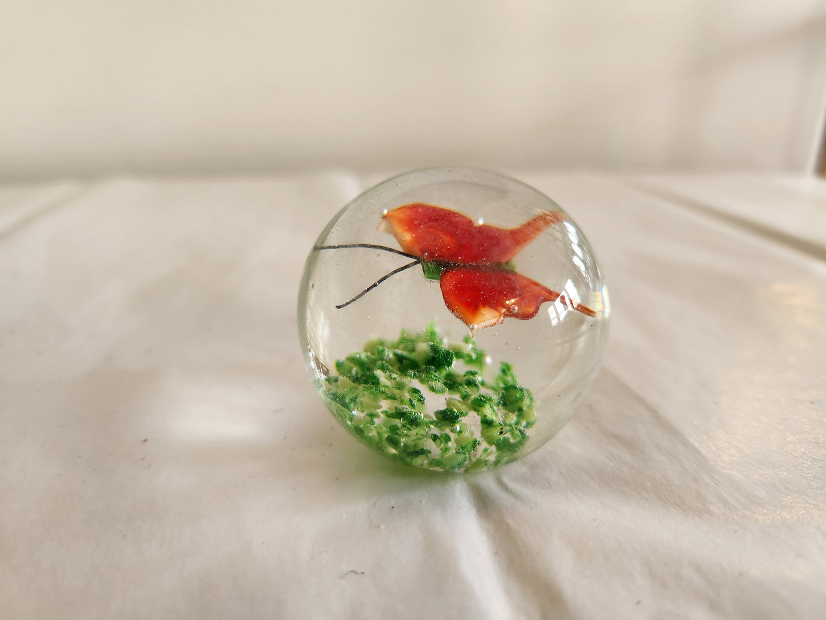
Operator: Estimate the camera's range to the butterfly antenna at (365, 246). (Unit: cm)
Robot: 16 centimetres.
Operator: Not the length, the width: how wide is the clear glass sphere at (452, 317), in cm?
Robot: About 6 centimetres, judging by the image.
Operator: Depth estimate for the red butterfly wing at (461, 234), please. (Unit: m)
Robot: 0.16 metres or so.
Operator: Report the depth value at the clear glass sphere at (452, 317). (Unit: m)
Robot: 0.16 metres.
